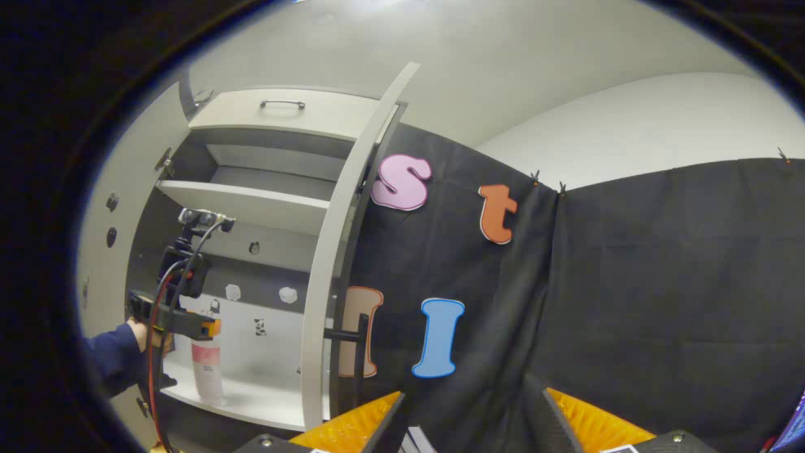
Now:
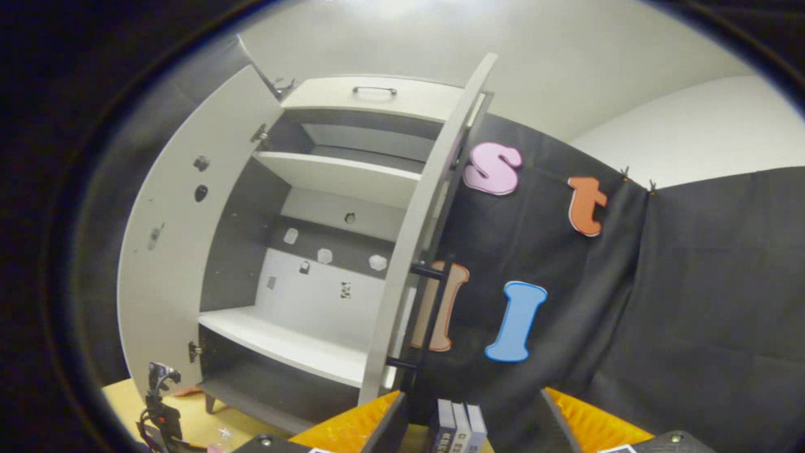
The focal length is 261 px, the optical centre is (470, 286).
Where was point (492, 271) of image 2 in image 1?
[406, 290]
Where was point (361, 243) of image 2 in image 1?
[268, 275]
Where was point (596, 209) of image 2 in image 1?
[506, 216]
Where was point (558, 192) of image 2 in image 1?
[469, 202]
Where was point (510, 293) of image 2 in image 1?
[428, 311]
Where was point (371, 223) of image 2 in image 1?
[277, 252]
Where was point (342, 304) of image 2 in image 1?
[258, 342]
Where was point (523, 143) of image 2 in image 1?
[433, 154]
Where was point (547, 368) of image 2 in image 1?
[475, 378]
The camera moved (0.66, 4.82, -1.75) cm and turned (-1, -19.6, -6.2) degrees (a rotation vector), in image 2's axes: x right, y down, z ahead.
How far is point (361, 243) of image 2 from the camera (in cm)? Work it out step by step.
Same point in image 1: (268, 275)
Lens distortion: too large to triangulate
Depth by eye ~ 65.2 cm
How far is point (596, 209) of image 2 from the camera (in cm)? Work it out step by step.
Same point in image 1: (506, 216)
Lens distortion: too large to triangulate
Depth by eye ~ 88.8 cm
